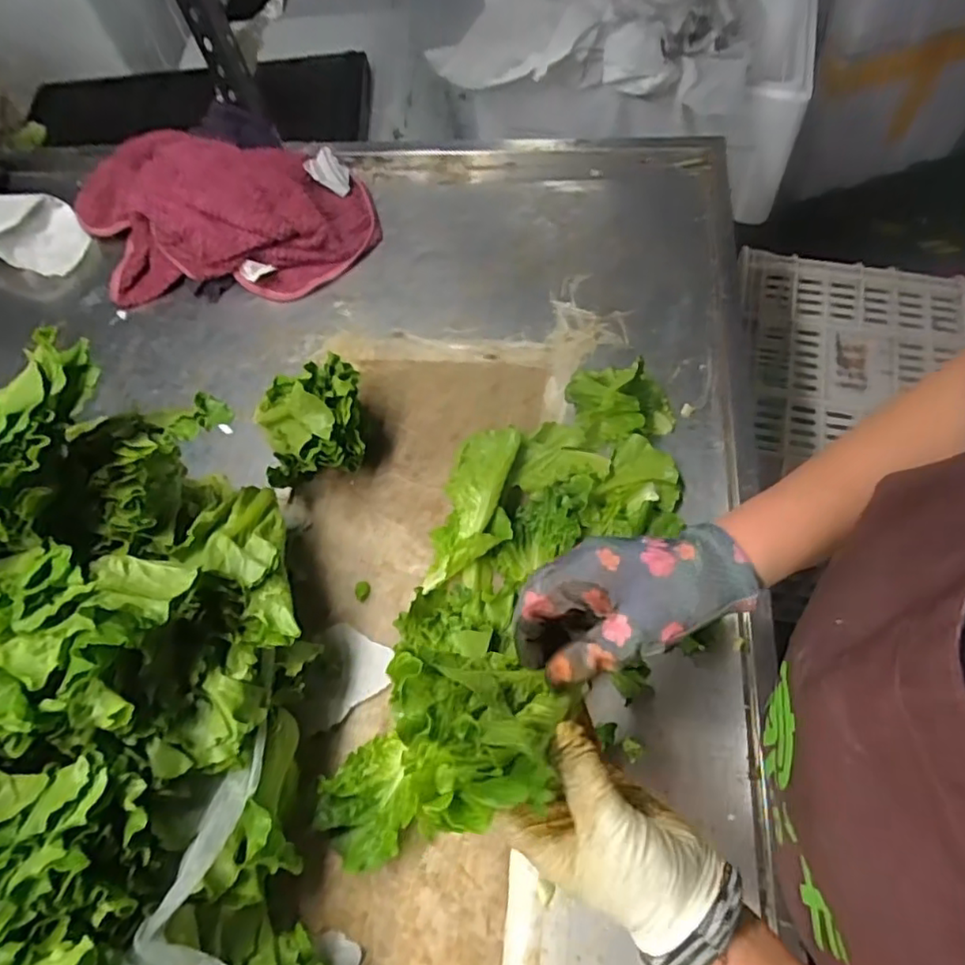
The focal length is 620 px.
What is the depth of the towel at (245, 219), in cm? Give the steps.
Opposite edges: (79, 221), (375, 206)
True size ≈ 30.5 cm
Apparent size = √((375 - 79)² + (221 - 206)²) = 296 px
Depth = focal length · true size / apparent size = 620 · 30.5 / 296 = 63.9 cm
